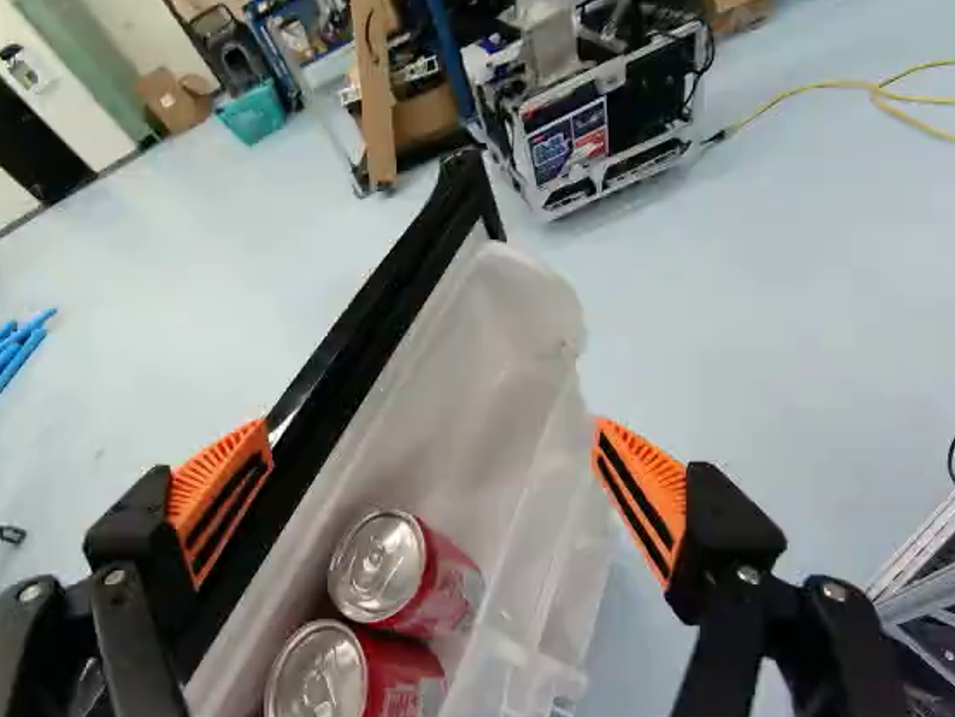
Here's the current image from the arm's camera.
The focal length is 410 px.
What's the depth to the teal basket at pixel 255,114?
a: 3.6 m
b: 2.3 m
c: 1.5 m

a

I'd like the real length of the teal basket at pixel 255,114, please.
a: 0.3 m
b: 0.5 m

b

